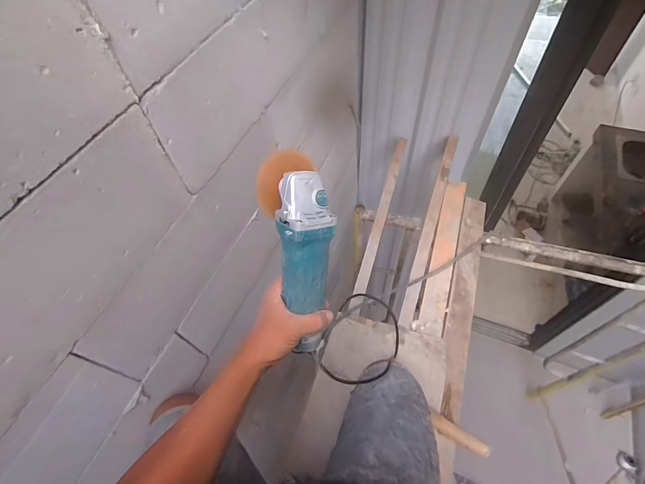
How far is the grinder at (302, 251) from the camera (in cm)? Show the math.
Edge pixels: (271, 154), (319, 345)
Real span ≈ 26.2 cm
Span in the image = √((319 - 271)² + (345 - 154)²) = 197 px
Focal length ≈ 340 px
Depth = focal length × real span / span in the image = 340 × 26.2 / 197 = 45.2 cm
